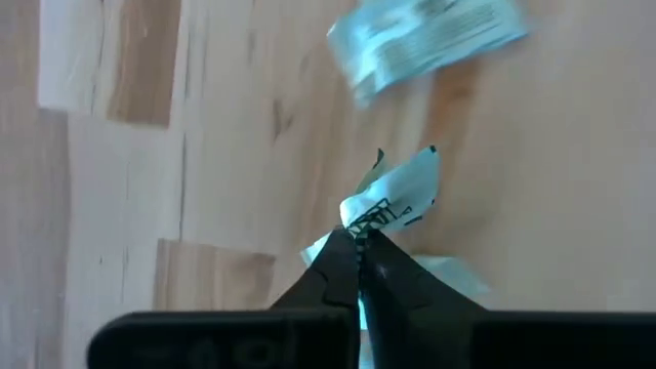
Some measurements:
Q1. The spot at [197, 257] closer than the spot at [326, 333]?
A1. Nope.

